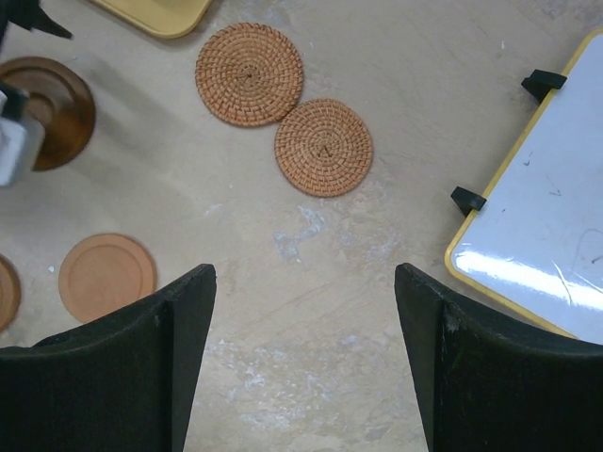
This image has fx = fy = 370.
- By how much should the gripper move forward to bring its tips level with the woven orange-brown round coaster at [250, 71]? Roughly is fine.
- Around 278 mm forward.
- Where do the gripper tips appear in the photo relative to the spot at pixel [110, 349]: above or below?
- The gripper tips appear above the spot at pixel [110, 349] in the photo.
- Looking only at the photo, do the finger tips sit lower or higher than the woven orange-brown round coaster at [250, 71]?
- The finger tips are lower in the photo.
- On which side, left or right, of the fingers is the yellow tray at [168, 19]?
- My answer: left.
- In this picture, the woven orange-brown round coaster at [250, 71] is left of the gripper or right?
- That's left.
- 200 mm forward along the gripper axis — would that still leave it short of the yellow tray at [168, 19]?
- Yes
